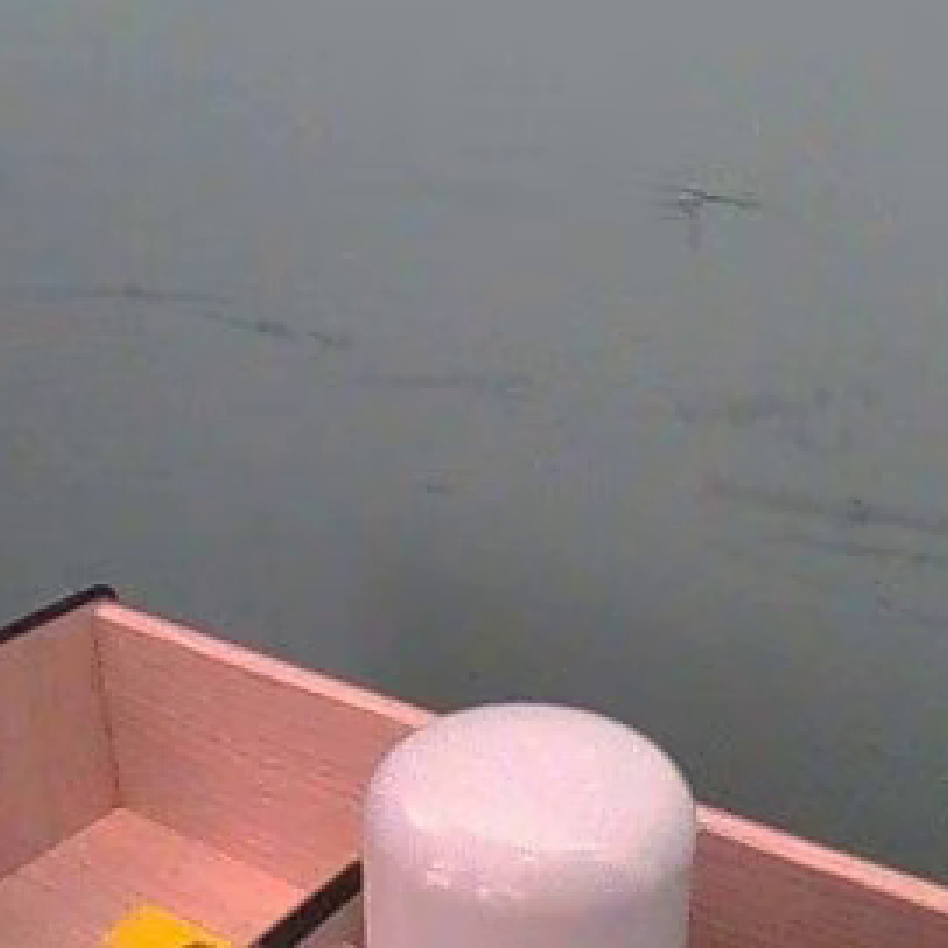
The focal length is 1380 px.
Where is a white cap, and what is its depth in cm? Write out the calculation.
Location: (529, 827)
Edge pixels: (365, 886), (687, 886)
Span in the image = 687 - 365 = 322 px
Actual span ≈ 3.3 cm
Distance = focal length × actual span / span in the image = 1380 × 3.3 / 322 = 14.1 cm
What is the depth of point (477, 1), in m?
0.289
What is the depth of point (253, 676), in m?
0.286
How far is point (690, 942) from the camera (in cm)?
24.4
